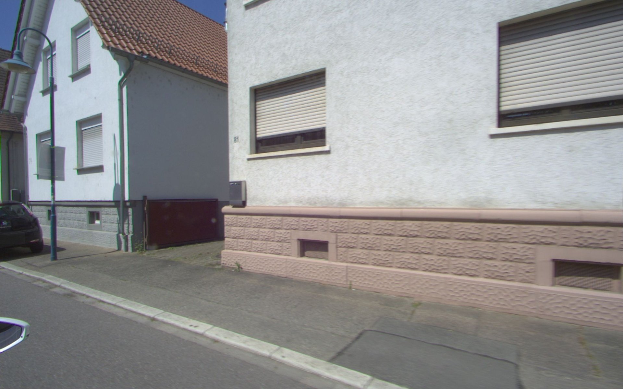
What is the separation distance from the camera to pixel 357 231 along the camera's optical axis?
5.03m

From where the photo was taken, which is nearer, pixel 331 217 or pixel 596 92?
pixel 596 92

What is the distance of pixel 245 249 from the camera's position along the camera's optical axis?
6.35m

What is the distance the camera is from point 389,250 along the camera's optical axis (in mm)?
4754

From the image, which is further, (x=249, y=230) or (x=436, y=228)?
(x=249, y=230)

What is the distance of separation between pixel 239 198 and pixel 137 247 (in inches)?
171

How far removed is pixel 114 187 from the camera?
29.7 feet

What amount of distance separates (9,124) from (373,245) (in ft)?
63.2

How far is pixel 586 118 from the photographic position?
3.67m

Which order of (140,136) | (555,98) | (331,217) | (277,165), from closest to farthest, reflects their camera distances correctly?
(555,98), (331,217), (277,165), (140,136)

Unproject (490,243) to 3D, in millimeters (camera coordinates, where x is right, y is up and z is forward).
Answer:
(2270, -528, 4050)

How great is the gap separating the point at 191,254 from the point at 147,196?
86.4 inches

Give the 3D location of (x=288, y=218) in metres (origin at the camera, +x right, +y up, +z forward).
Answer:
(-0.41, -0.32, 5.75)

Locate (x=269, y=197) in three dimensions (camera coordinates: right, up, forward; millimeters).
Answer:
(-813, 44, 6094)

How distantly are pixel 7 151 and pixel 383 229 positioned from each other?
19227 millimetres

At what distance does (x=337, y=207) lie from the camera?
5.25m

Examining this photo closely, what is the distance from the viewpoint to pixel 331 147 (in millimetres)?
5258

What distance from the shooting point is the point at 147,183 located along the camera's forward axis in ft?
29.5

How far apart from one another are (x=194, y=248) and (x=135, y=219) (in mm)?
1742

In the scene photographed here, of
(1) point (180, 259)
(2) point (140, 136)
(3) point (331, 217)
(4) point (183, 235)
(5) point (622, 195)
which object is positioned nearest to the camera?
(5) point (622, 195)

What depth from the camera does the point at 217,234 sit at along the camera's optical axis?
35.3 feet

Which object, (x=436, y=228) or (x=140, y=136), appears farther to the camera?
(x=140, y=136)

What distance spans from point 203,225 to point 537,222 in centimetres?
902
